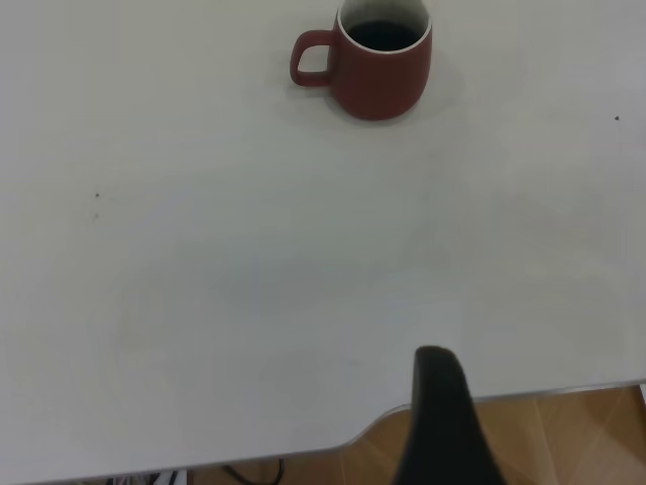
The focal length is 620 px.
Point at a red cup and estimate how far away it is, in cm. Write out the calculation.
Location: (382, 64)
Edges: (291, 60), (430, 60)
Size in pixels = 430 − 291 = 139 px
Real size ≈ 12.2 cm
Distance from the camera = focal length × real size ÷ size in pixels = 620 × 12.2 ÷ 139 = 54.4 cm
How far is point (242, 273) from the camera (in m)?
0.512
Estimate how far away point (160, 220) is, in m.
0.531
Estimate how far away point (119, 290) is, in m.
0.505
